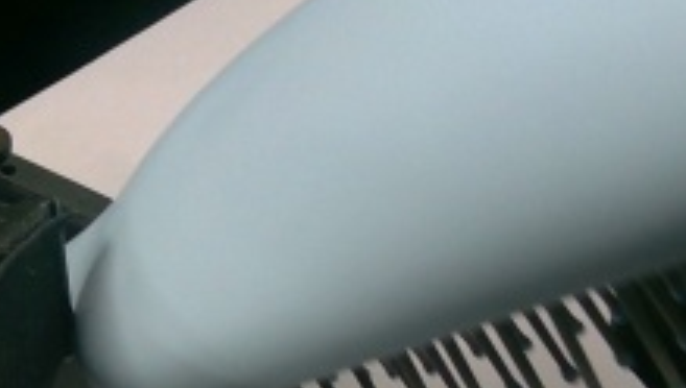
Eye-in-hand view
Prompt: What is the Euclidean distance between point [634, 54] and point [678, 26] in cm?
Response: 0.3 centimetres

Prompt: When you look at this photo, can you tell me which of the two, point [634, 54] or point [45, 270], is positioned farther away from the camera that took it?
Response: point [45, 270]

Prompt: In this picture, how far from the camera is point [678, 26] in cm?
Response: 4.2 centimetres

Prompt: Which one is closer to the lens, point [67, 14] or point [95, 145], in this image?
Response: point [95, 145]

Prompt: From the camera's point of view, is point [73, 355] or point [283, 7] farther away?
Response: point [283, 7]

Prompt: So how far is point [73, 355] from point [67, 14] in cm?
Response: 110.9 centimetres

